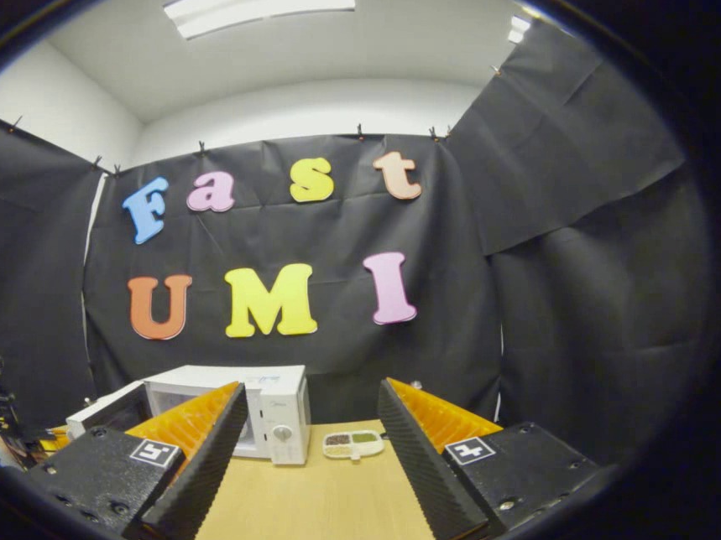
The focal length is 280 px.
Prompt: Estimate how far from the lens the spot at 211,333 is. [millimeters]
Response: About 884 mm.

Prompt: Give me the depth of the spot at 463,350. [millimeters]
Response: Its depth is about 1000 mm.

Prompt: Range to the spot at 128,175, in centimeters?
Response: The camera is 91.5 cm from the spot at 128,175.

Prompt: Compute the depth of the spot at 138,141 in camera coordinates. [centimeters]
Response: Estimated at 143.5 cm.

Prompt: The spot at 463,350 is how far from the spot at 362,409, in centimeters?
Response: Somewhere around 48.1 cm.

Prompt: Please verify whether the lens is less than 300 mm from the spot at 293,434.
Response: No

